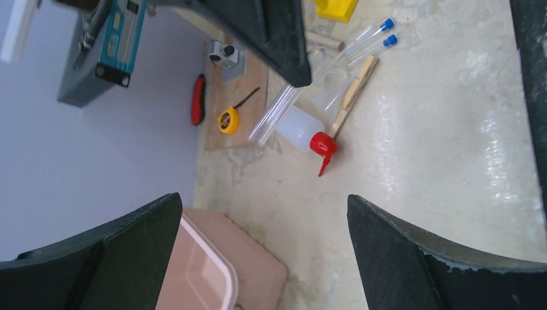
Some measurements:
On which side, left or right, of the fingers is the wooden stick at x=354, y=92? right
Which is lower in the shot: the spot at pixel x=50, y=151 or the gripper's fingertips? The gripper's fingertips.
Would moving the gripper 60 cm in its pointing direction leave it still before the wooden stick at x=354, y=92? No.
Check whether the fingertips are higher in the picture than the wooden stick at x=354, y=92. No.
